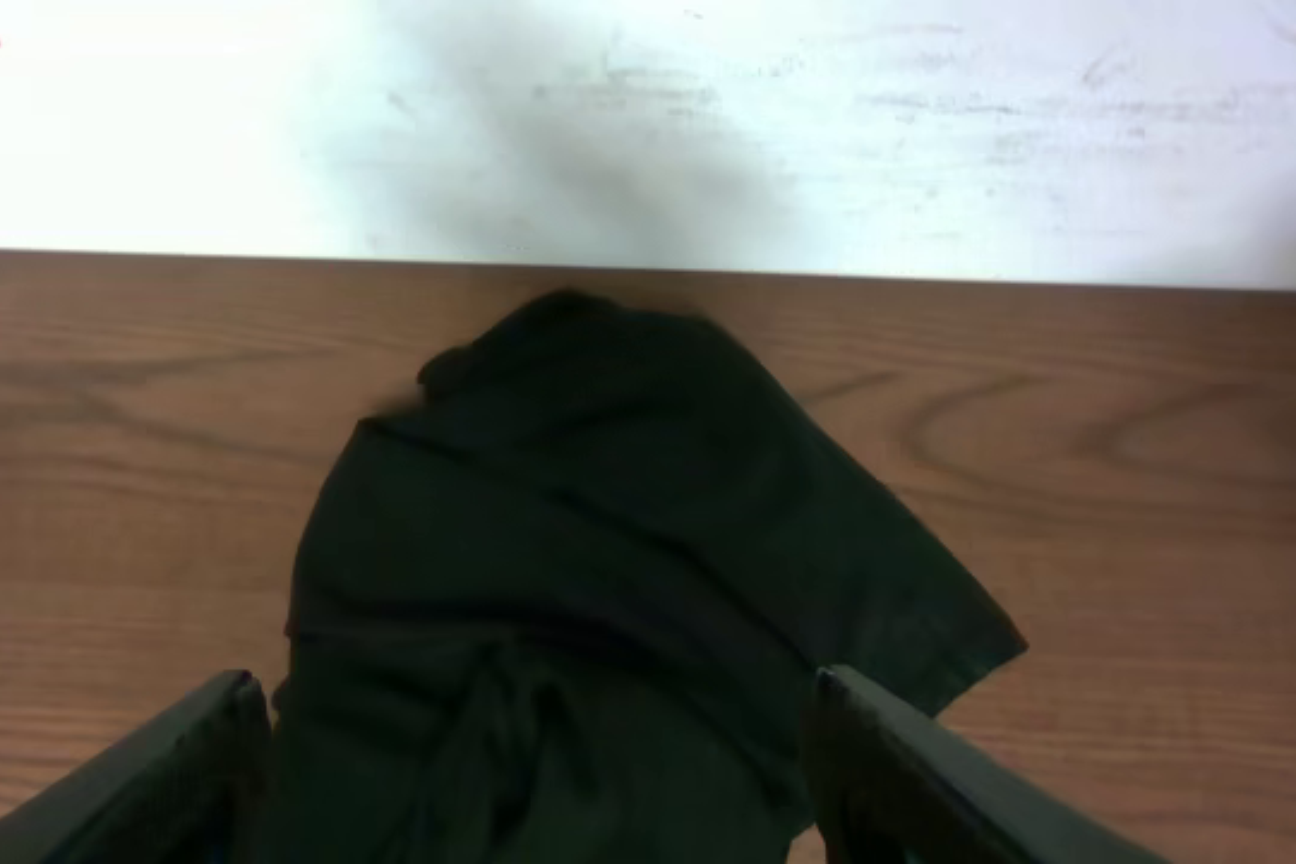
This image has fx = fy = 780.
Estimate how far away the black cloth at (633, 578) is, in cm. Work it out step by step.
Actual size ≈ 35.4 cm
Opposite edges: (296, 578), (970, 578)
Size in pixels = 970 - 296 = 674 px
Distance = focal length * actual size / size in pixels = 780 * 35.4 / 674 = 41.0 cm
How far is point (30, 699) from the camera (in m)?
0.400
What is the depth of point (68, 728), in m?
0.395
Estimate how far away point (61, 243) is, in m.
0.493
